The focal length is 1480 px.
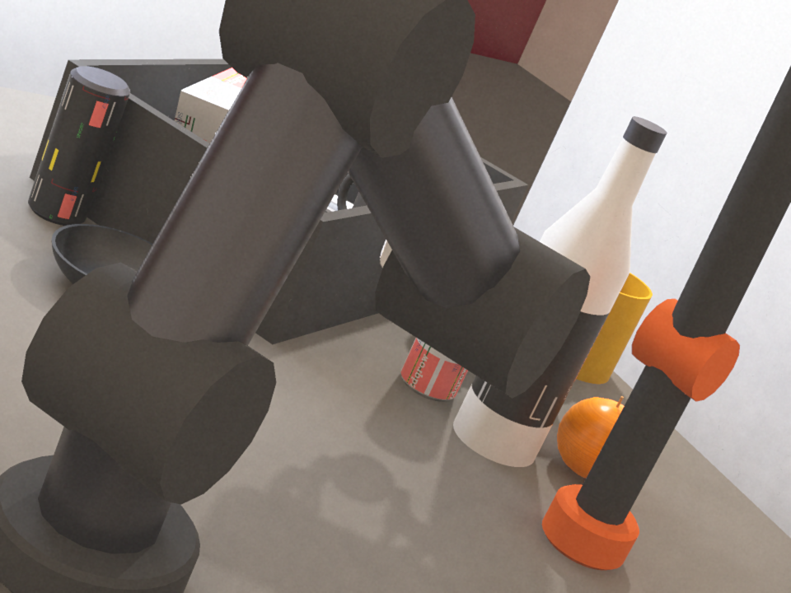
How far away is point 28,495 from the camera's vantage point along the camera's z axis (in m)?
0.865

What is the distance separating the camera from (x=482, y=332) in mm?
927

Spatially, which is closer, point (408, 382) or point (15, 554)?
point (15, 554)

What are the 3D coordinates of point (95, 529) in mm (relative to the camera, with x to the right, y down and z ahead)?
(-170, 132, 838)

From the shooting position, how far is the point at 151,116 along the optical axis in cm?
128.8

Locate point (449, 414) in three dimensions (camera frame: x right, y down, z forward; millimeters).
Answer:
(46, 102, 1272)

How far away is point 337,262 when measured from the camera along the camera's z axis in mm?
1276

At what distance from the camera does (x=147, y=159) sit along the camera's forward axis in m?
1.297

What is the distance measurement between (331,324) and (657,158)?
660 millimetres

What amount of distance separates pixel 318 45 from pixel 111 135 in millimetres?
544

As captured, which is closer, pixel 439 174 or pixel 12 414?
pixel 439 174

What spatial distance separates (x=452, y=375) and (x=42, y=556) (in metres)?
0.519

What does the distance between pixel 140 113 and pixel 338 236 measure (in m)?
0.210

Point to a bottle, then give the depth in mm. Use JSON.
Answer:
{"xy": [608, 267], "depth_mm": 1163}

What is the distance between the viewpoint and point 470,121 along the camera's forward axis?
5091mm

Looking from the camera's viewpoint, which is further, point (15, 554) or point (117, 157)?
point (117, 157)

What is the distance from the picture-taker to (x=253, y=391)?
0.835m

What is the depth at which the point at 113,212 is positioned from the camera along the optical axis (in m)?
1.324
